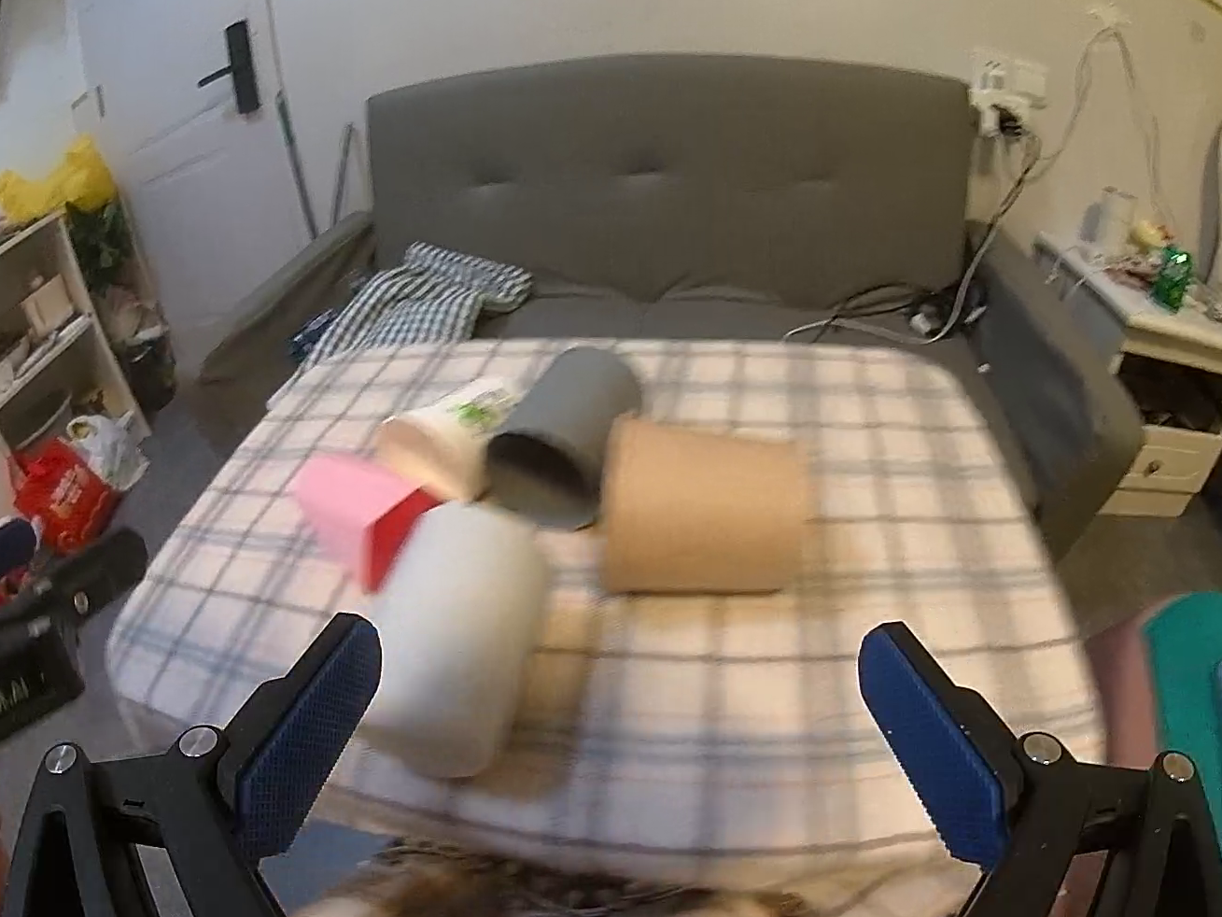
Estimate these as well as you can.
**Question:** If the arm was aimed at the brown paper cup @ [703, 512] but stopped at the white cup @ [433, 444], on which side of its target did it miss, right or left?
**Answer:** Left.

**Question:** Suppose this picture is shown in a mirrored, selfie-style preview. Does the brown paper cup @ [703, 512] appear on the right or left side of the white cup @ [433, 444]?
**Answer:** Left.

